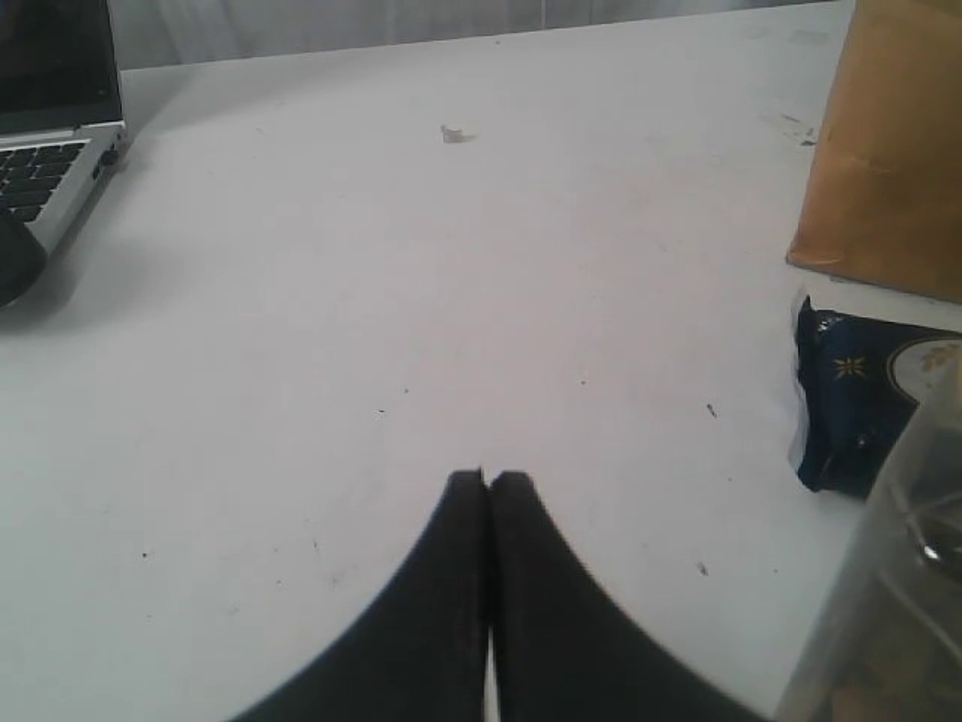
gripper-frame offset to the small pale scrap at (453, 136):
2.0 centimeters left, 1.4 centimeters up, 44.3 centimeters forward
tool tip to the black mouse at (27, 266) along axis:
28.1 centimeters
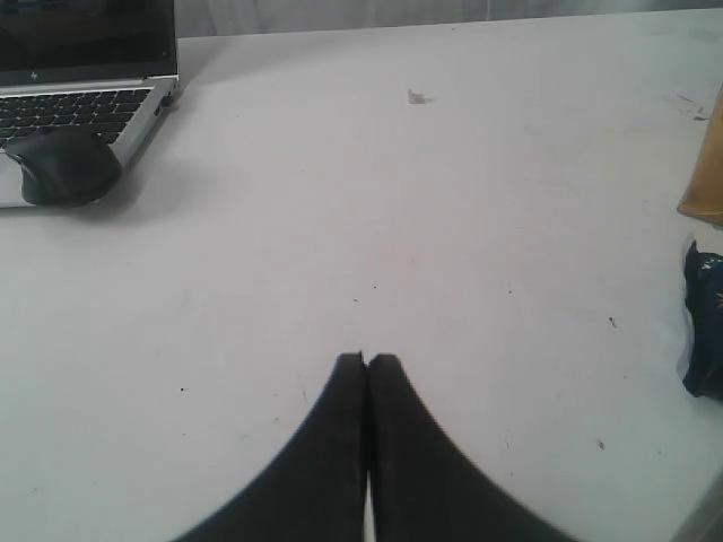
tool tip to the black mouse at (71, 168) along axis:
26.6 centimeters
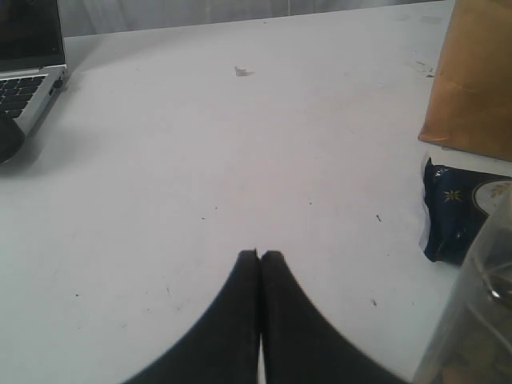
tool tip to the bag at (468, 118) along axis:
23.7 centimeters
